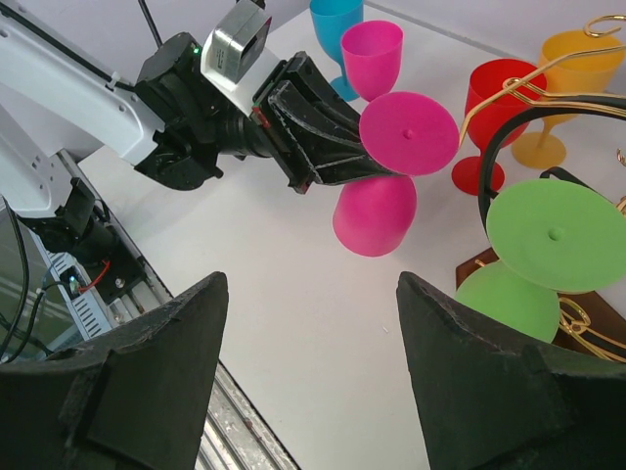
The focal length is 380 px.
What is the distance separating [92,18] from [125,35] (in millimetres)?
61

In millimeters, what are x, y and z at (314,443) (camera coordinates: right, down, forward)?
(-2, 232, 423)

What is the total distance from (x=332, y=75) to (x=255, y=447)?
0.647 metres

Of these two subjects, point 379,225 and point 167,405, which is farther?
point 379,225

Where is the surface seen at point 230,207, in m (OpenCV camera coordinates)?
(-0.140, -0.045, 0.622)

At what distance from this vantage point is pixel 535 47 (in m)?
0.673

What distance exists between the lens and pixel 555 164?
1.827 feet

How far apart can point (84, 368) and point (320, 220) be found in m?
0.520

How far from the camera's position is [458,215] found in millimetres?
542

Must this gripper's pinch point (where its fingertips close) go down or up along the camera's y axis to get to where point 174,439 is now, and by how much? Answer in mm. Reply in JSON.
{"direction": "down", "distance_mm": 32}

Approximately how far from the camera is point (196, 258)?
57.9 centimetres

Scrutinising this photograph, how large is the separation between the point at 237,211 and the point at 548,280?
0.489m

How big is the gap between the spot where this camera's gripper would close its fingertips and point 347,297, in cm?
36.6

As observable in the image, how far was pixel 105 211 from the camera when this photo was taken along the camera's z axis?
0.648 meters

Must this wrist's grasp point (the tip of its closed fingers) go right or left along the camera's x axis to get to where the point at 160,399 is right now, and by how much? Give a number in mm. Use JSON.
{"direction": "left", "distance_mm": 32}

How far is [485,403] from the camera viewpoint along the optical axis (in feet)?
0.241

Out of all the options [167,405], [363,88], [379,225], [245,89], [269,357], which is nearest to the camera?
[167,405]

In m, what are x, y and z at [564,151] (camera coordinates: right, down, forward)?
(0.369, -0.124, 0.561)

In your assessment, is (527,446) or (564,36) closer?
(527,446)

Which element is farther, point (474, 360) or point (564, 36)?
point (564, 36)

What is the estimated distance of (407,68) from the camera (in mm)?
726

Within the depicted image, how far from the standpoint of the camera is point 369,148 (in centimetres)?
27.8

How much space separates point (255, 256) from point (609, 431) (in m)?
0.532

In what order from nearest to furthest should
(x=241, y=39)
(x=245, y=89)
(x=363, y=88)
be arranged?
(x=241, y=39)
(x=245, y=89)
(x=363, y=88)

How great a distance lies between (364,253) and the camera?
401mm

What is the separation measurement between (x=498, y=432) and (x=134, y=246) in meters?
0.632

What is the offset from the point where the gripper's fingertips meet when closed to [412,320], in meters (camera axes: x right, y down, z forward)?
(0.034, 0.012, -0.023)
